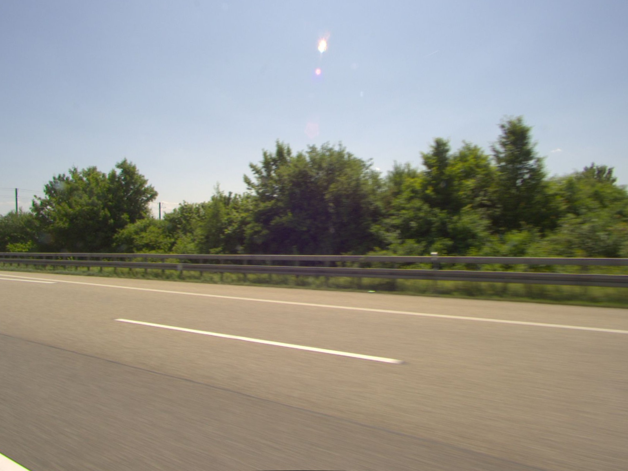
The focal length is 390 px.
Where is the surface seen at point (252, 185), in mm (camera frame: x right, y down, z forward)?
(-3520, -2741, 21991)

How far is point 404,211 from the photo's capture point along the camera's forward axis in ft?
59.2

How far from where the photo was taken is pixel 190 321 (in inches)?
313

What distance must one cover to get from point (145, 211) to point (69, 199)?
259 inches

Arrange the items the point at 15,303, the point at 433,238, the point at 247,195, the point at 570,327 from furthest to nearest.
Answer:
the point at 247,195 → the point at 433,238 → the point at 15,303 → the point at 570,327

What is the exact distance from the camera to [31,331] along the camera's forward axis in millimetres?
6912

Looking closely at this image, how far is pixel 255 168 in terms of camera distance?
898 inches

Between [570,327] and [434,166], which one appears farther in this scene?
[434,166]

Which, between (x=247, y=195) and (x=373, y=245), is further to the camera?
(x=247, y=195)

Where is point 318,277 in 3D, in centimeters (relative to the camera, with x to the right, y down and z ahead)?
(18, 173, 1645)

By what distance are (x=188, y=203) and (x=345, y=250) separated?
13421 millimetres

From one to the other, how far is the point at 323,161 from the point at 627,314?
1344cm

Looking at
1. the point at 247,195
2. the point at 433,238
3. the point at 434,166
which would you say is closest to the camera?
the point at 433,238

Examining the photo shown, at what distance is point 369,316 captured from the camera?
343 inches

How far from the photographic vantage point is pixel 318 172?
1906 centimetres

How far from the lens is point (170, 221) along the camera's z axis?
27059mm

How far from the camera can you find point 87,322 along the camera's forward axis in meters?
7.81

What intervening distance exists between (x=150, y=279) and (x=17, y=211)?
2722 cm

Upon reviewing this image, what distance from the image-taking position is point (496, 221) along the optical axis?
58.5ft

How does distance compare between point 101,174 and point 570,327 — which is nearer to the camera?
point 570,327

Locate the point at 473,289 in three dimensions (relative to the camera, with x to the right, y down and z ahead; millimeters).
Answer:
(4893, 1605, 12025)

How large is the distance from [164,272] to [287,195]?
7.20m

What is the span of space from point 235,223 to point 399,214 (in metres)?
9.45
